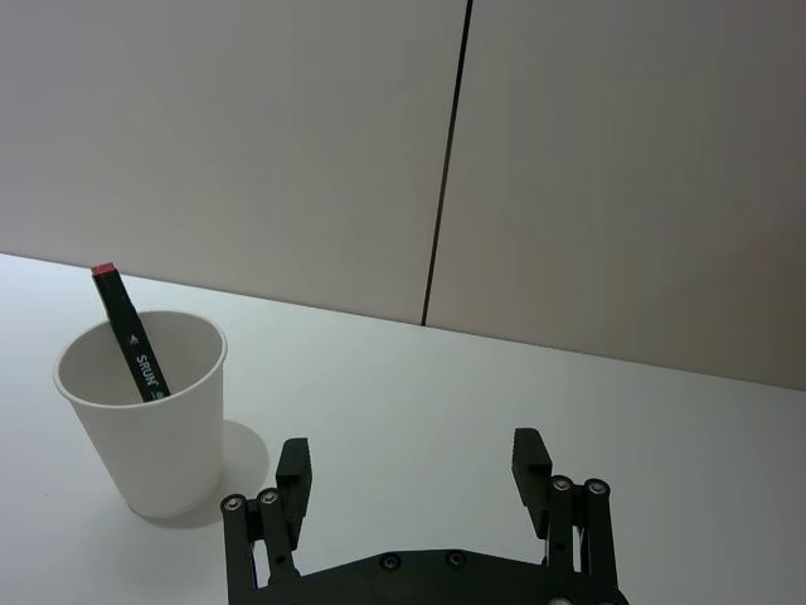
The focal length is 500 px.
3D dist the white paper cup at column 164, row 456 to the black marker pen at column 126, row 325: 8cm.
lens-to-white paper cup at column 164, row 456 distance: 28cm.
